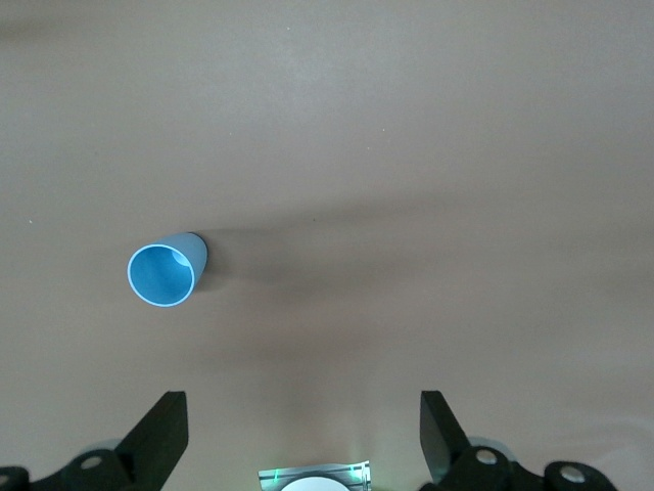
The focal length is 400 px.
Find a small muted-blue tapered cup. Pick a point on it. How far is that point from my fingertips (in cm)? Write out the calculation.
Where the fingertips would meet: pixel (305, 399), depth ~ 16.4 cm
Small muted-blue tapered cup: pixel (165, 270), depth ~ 53.4 cm
Ahead = object depth - fingertip depth = 53.4 - 16.4 = 37.0 cm
Right of the fingertips ~ -21.3 cm
Down from the fingertips ~ -3.4 cm
Straight-line distance = sqrt(ahead**2 + right**2 + down**2) = sqrt(37.0**2 + (-21.3)**2 + (-3.4)**2) = 42.8 cm
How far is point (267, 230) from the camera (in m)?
0.561
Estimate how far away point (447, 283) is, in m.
0.594
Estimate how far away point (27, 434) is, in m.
0.654
